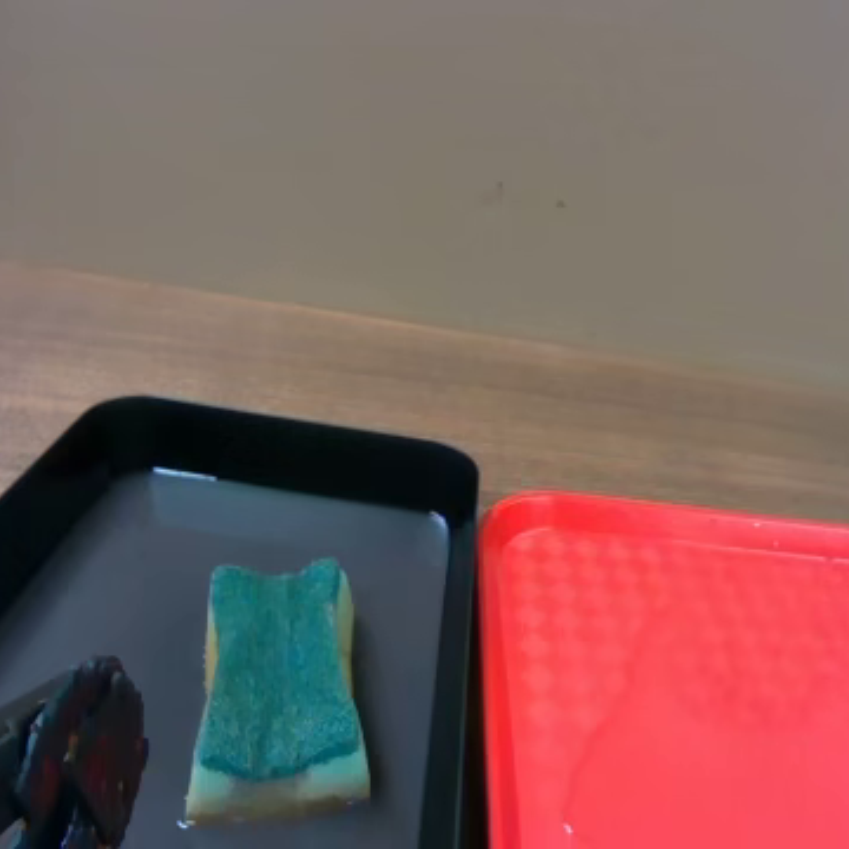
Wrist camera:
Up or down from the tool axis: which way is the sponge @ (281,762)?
Down
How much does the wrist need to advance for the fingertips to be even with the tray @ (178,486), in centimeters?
26.0cm
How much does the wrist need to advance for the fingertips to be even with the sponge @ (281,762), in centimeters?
9.6cm
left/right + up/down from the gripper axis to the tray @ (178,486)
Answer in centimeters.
Left: 17.3cm and down: 12.3cm
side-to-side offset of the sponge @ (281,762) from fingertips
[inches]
Left: 2.9in
